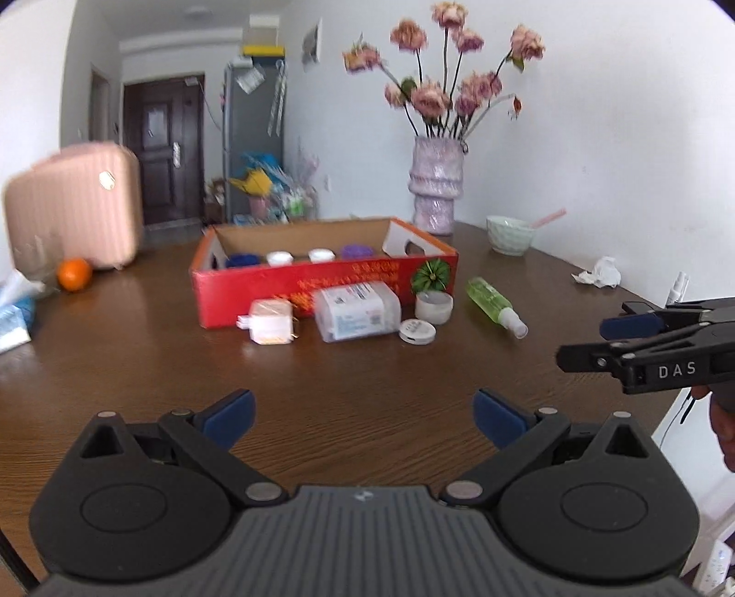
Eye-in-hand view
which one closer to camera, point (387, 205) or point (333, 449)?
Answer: point (333, 449)
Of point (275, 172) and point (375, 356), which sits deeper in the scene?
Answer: point (275, 172)
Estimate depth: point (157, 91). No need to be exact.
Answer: 329 centimetres
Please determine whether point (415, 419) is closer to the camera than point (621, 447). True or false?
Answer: false
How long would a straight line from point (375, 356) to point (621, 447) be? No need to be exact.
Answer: 28 centimetres
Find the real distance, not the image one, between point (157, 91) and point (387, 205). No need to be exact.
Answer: 420 centimetres
